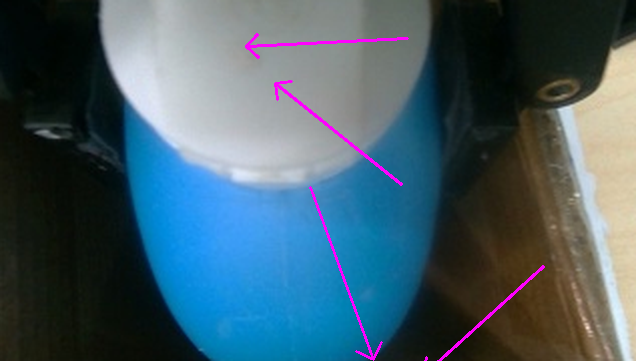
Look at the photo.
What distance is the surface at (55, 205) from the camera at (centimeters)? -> Approx. 7.9 cm
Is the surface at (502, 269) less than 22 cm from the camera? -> Yep
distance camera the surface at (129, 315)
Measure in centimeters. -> Approx. 11.2 cm
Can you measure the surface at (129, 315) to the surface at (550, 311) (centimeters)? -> Approx. 9.8 cm
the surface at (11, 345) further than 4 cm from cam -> Yep
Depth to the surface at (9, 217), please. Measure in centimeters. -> Approx. 7.9 cm
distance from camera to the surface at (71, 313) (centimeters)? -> Approx. 9.1 cm
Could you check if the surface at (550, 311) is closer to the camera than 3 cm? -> Nope
